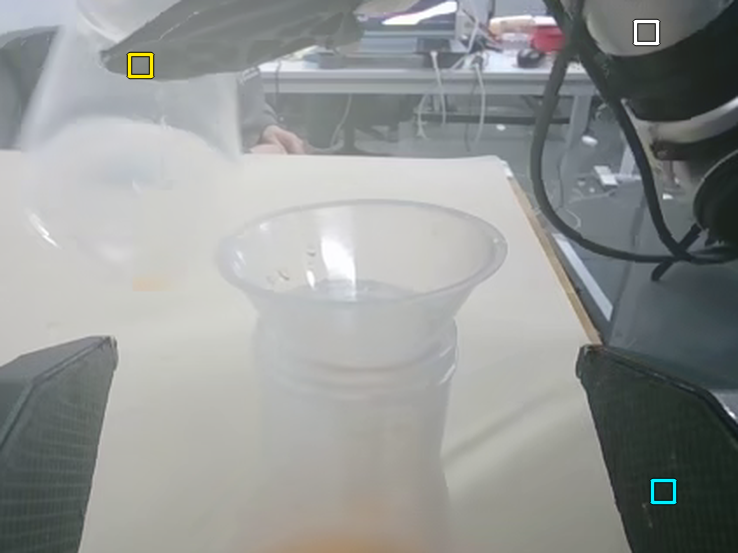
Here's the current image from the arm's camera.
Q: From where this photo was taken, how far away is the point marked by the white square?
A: ~27.7 centimeters
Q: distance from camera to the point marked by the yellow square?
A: ~20.4 centimeters
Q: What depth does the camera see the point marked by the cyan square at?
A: ~8.0 centimeters
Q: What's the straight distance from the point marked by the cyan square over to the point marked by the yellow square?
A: ~18.3 centimeters
